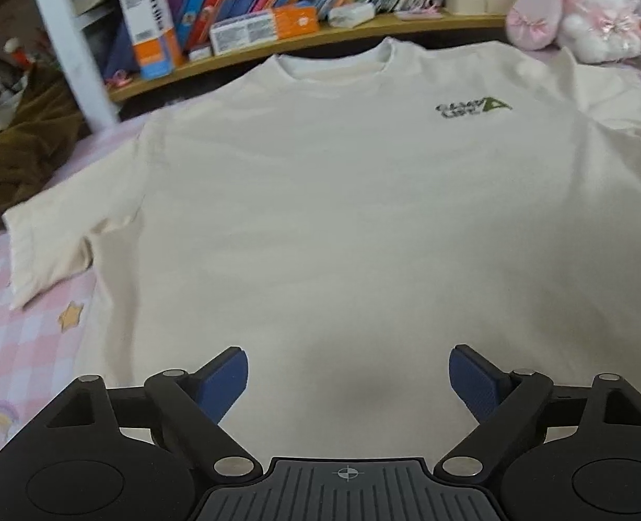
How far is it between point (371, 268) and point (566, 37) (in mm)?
492

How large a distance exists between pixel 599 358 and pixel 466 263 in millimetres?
96

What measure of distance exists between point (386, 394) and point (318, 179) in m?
0.175

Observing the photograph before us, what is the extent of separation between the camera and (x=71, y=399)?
7.9cm

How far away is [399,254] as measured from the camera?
0.232m

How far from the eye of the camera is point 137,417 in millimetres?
86

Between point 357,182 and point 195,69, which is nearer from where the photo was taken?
point 357,182

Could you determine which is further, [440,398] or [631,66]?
[631,66]

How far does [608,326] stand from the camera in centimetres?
17.1

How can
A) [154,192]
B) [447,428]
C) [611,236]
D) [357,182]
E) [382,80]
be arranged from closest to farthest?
[447,428] < [611,236] < [357,182] < [154,192] < [382,80]

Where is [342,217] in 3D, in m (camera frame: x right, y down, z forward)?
(0.015, -0.029, 0.261)

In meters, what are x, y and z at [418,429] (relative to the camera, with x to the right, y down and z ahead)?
(0.043, 0.077, 0.161)

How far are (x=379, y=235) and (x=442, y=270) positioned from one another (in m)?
0.048

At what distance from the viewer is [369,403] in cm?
17.4

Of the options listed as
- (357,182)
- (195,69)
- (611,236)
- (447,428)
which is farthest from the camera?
(195,69)

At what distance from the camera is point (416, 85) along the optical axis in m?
0.384

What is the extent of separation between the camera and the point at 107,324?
226 mm

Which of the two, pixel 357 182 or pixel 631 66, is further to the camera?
pixel 631 66

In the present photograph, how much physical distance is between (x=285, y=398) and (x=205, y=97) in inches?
15.68

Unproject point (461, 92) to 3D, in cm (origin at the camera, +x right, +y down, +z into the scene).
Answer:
(14.4, -17.6, 36.2)

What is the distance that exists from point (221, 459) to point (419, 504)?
0.036 metres

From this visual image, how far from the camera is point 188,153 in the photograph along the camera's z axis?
36.1cm

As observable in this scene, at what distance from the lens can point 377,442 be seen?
6.32 inches
